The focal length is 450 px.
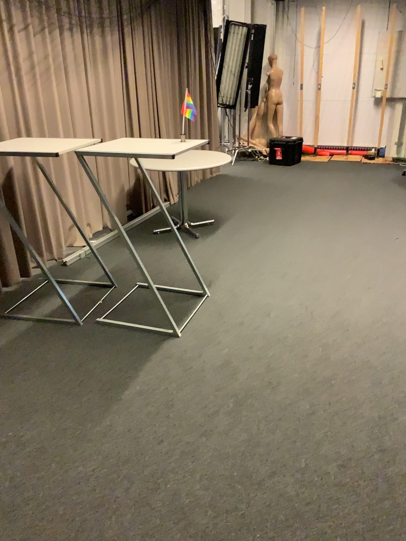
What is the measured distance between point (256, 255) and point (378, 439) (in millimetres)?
2167

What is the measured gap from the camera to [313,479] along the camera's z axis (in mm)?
1758

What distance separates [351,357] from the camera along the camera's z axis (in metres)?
2.51

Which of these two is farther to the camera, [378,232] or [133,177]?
[133,177]

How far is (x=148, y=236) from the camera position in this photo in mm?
4449

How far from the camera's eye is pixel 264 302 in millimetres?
3129

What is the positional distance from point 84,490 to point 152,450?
1.02ft

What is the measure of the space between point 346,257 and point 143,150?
2.04 m

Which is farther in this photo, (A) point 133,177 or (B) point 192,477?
(A) point 133,177

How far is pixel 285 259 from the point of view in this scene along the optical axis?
12.6ft

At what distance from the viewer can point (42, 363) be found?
2.51 meters

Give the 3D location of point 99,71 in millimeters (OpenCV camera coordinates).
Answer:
(-948, -1779, 4148)

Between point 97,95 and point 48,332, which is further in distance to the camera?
point 97,95

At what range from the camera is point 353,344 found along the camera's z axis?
2.62 m

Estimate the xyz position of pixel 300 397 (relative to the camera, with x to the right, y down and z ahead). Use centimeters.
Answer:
(48, 65, 221)

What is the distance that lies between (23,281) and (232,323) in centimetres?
172

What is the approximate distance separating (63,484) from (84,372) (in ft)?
2.41

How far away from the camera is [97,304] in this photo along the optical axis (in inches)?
124

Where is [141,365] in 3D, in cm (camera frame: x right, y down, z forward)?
(-33, 56, 249)

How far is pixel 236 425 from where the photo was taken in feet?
6.72

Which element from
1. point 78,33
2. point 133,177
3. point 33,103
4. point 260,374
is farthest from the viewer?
point 133,177

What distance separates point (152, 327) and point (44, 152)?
4.42 ft

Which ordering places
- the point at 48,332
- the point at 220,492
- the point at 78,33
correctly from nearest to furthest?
1. the point at 220,492
2. the point at 48,332
3. the point at 78,33
